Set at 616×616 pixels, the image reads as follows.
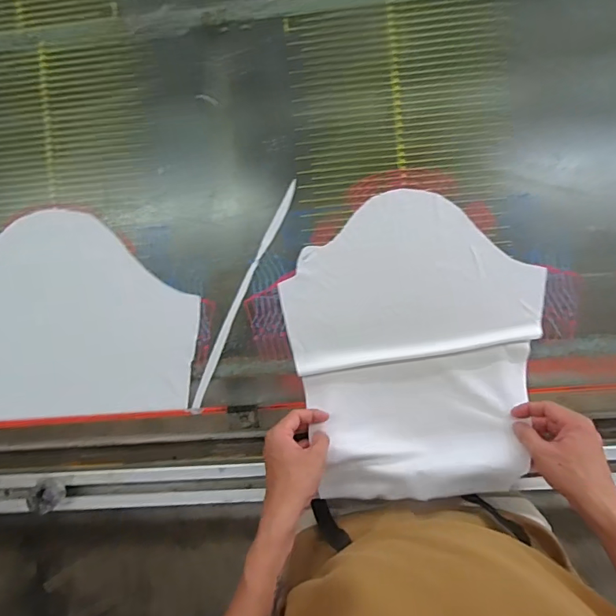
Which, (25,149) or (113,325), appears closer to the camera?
(25,149)

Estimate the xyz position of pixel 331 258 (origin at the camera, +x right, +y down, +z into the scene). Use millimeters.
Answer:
(32, -69, 620)

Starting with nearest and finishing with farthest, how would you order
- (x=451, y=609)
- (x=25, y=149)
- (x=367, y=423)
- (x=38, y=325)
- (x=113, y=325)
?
1. (x=451, y=609)
2. (x=367, y=423)
3. (x=25, y=149)
4. (x=38, y=325)
5. (x=113, y=325)

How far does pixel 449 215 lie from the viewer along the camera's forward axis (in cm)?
60.5

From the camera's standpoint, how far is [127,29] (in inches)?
25.06

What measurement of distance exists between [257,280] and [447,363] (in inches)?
11.25

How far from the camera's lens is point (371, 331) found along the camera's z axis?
61.8 cm

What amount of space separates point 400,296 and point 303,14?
1.360ft

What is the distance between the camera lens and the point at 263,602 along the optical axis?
17.08 inches

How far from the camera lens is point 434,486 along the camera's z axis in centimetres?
55.0

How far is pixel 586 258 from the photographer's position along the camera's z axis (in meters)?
0.602

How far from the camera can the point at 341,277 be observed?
0.619 metres

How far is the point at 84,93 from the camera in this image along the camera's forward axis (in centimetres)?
64.0

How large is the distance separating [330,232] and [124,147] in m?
0.318

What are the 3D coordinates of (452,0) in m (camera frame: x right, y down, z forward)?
(0.194, -0.413, 0.600)

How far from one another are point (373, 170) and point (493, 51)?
21.8 cm

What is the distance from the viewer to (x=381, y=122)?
61.6 centimetres

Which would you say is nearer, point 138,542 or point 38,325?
point 38,325

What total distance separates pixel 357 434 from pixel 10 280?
1.957 feet

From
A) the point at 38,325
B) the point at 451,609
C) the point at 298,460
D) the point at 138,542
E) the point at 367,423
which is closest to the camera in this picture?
the point at 451,609

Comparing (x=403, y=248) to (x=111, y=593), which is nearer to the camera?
(x=403, y=248)

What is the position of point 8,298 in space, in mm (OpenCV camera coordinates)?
(-486, -15, 726)

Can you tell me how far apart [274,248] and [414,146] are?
237 mm
